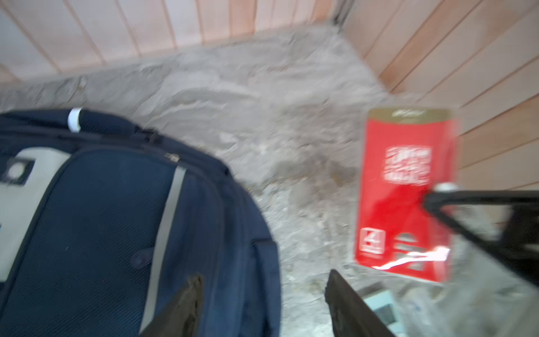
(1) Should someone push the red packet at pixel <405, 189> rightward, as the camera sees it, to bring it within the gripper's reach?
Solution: no
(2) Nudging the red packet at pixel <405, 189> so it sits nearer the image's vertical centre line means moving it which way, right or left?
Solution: left
